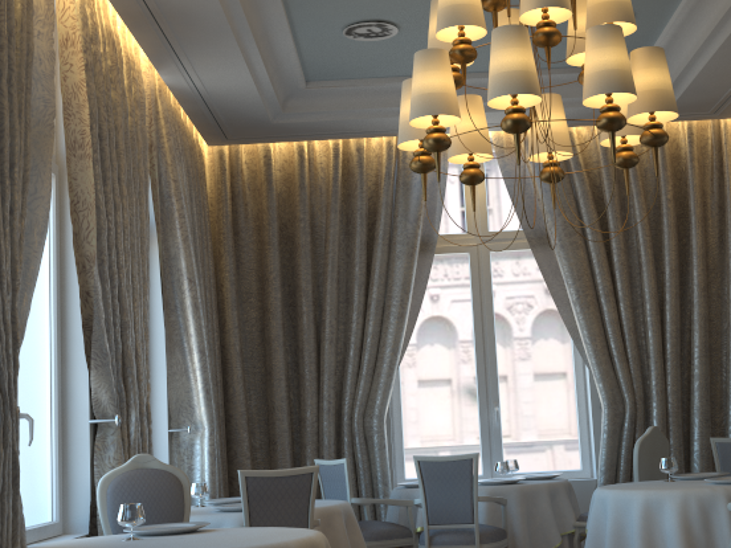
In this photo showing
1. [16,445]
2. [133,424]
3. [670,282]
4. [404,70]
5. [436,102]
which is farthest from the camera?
[670,282]

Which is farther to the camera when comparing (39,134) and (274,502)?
(274,502)

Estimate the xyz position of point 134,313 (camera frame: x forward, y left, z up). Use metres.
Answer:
(7.67, 1.50, -0.25)

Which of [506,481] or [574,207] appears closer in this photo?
[506,481]

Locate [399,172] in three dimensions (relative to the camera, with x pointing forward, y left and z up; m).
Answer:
(11.06, -0.32, 0.96)

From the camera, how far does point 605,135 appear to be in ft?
20.7

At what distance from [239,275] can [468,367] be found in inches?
281

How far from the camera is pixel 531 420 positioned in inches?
688

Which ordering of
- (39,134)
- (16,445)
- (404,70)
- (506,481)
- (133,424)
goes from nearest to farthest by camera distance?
(16,445) → (39,134) → (133,424) → (506,481) → (404,70)

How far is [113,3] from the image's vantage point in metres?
7.48

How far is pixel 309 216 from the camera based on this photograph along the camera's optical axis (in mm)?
11013

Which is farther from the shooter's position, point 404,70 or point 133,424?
point 404,70

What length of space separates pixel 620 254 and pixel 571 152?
4.44 meters

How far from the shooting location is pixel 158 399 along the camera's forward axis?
9.68 meters

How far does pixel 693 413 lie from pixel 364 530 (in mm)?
3417

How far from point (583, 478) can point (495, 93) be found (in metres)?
6.40

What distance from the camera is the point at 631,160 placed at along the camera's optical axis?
6.27 meters

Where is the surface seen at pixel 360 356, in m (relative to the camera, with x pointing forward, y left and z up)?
(10.96, 0.04, -0.77)

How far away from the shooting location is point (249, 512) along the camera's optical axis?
6631 millimetres

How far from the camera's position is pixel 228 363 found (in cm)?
1076

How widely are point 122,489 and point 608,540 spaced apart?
3151mm

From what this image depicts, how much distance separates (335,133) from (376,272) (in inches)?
52.7

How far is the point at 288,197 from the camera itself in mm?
11233
